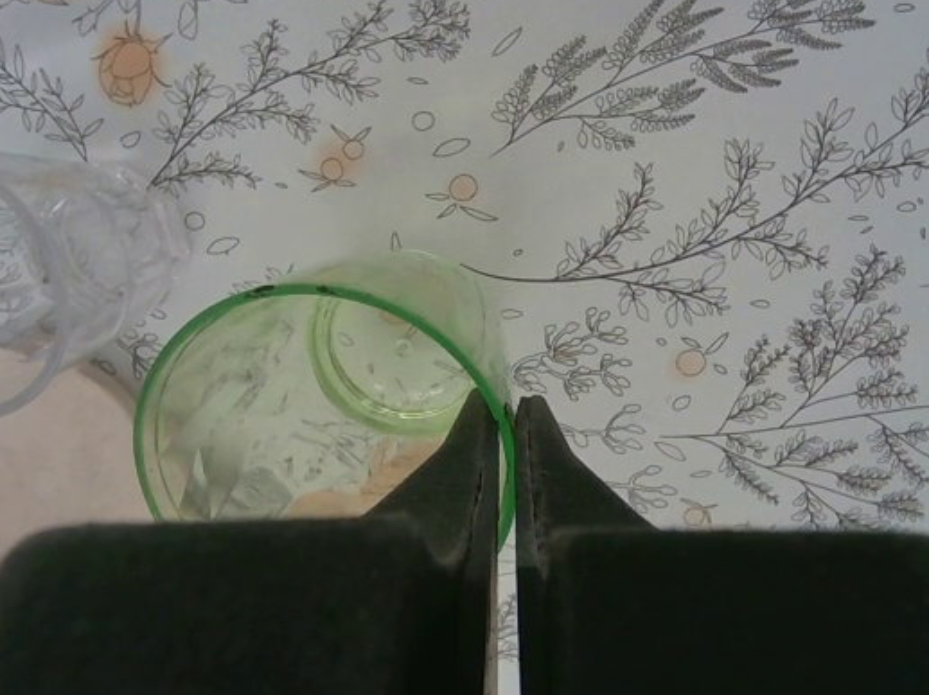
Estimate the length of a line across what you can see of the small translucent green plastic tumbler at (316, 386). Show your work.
Physical span ≈ 6.8 cm
Endpoints: (148, 375), (508, 400)
Span in the image = √((508 - 148)² + (400 - 375)²) = 361 px
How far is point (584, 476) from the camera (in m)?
0.097
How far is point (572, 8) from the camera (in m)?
0.199
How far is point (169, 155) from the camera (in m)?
0.215
